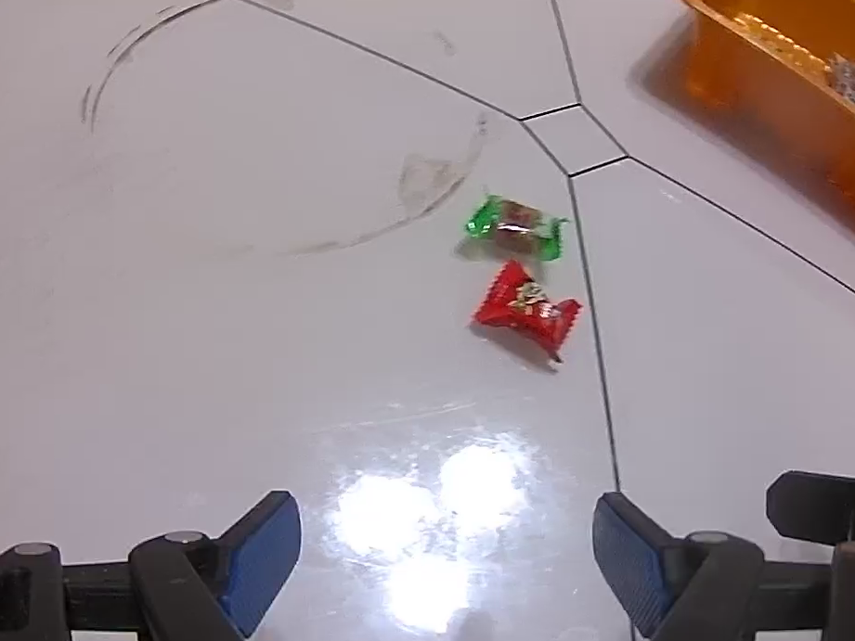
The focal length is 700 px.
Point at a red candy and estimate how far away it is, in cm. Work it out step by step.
Pixel: (514, 304)
Edges: (490, 289), (571, 327)
Size in the image = sqrt((571 - 490)^2 + (327 - 289)^2) = 89 px
Real size: about 3.8 cm
Depth = focal length * real size / size in the image = 700 * 3.8 / 89 = 29.9 cm
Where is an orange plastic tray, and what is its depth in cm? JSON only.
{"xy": [772, 15], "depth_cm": 48.3}
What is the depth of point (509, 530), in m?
0.25
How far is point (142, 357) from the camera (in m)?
0.26
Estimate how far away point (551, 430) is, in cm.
27.6
